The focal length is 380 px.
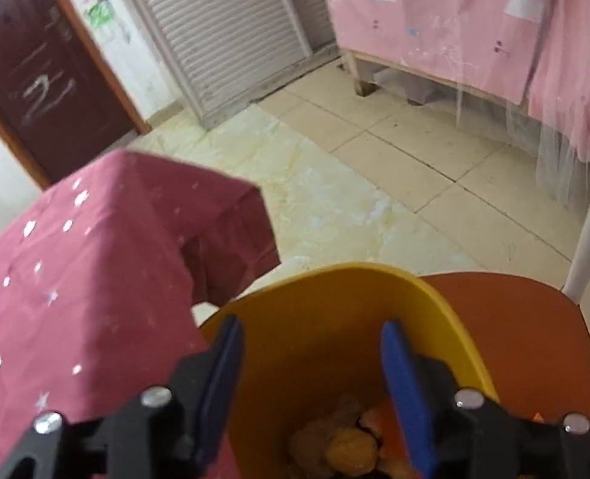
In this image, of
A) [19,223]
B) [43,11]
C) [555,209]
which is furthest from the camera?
[43,11]

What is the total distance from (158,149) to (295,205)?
1229mm

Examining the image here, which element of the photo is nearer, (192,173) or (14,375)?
(14,375)

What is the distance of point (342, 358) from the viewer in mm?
347

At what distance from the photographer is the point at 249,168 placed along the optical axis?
1618mm

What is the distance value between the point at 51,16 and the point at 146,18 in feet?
2.94

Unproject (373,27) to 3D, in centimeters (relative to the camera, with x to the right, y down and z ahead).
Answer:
(29.5, -82.1, 125.7)

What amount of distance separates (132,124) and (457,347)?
105.15 inches

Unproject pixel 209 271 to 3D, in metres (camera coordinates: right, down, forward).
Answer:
(-0.099, 0.037, 0.426)

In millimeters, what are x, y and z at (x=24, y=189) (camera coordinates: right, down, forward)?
(-1960, -355, 2170)

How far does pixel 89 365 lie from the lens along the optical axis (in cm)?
15.3

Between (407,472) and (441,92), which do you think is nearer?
(407,472)

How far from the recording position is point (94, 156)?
2.38m

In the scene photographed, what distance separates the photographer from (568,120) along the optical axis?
29.22 inches

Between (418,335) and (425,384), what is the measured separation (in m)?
0.21

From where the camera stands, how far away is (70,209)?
0.850 ft

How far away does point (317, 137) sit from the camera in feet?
5.22

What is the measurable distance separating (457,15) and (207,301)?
109.4 cm

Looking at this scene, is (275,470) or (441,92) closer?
(275,470)

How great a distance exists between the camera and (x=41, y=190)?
2251mm

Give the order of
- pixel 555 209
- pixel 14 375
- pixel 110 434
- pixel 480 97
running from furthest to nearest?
pixel 480 97, pixel 555 209, pixel 14 375, pixel 110 434

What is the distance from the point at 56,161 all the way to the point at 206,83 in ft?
4.27

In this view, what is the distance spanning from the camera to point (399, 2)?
1077mm
